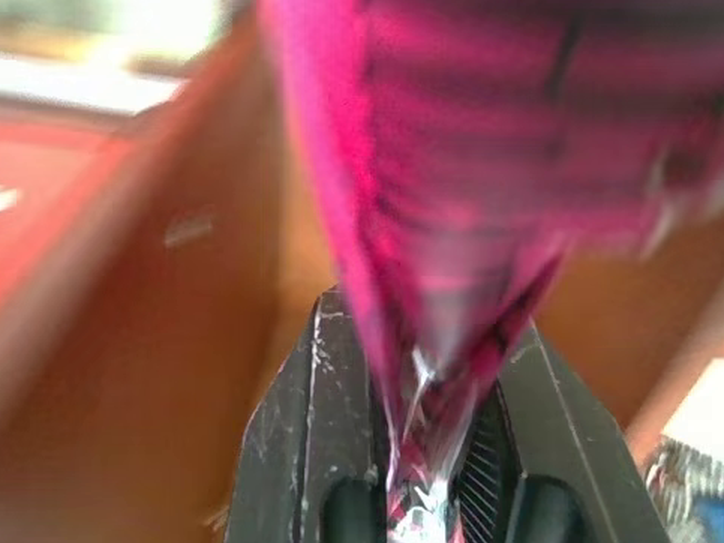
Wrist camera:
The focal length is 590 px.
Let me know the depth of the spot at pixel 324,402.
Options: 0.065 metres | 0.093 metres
0.065 metres
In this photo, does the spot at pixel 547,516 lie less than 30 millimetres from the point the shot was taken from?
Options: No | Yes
No
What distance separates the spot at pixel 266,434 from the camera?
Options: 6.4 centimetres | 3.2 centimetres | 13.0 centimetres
6.4 centimetres
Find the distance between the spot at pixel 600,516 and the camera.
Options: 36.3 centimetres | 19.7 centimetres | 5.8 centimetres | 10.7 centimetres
5.8 centimetres
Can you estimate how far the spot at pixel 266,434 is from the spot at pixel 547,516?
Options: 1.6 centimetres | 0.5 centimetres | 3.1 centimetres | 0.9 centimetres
3.1 centimetres
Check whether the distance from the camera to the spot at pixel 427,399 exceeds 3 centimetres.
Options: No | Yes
Yes
